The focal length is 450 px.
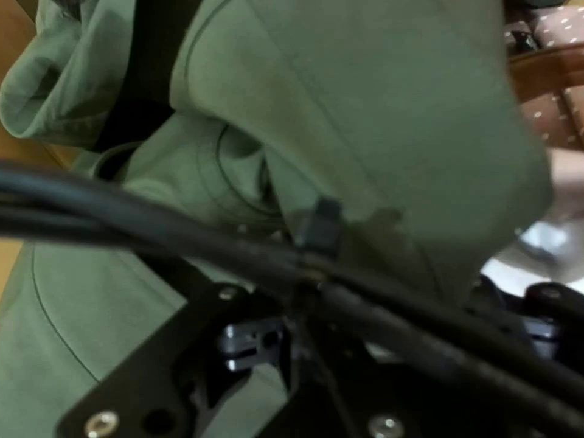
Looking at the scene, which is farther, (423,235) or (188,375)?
(423,235)

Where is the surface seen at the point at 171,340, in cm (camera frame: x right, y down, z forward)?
(-2.7, 2.7, 9.9)

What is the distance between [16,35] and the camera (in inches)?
34.15

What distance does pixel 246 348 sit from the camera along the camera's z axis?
11.7cm

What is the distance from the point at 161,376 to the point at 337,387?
0.036m

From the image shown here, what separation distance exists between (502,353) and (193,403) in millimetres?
65

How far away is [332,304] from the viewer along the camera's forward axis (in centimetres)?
9.8

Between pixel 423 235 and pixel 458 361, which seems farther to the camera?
pixel 423 235

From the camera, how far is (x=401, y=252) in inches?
5.03

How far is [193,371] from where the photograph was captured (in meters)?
0.095

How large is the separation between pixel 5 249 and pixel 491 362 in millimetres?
836

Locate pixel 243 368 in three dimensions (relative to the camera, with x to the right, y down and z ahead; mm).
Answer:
(-13, 40, 119)

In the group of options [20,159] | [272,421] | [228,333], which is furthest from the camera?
[20,159]

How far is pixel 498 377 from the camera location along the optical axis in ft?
0.268

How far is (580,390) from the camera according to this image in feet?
0.274

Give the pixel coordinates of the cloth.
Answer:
(373, 121)

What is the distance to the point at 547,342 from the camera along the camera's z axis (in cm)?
11.6
